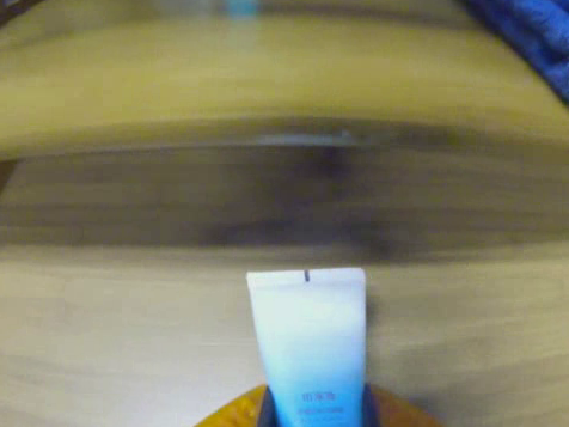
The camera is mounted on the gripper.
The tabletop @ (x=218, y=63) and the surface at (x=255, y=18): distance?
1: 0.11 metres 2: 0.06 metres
2

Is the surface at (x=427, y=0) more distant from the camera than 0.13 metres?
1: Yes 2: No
1

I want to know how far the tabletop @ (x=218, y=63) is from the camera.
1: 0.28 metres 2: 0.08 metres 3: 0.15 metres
3

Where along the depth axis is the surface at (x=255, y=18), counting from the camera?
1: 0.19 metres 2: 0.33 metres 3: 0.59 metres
1

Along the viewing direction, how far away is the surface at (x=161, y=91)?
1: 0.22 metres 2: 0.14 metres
2

